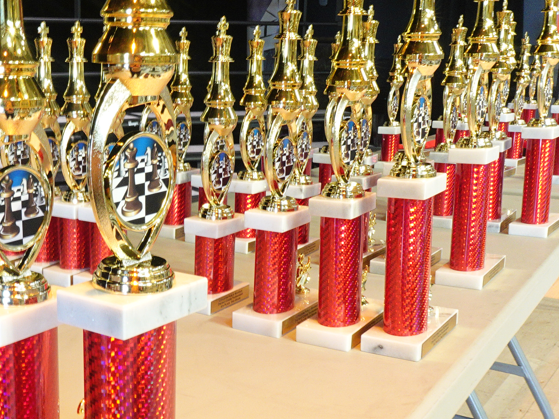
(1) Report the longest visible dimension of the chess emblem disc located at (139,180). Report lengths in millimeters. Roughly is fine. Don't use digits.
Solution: Fifty-three millimetres
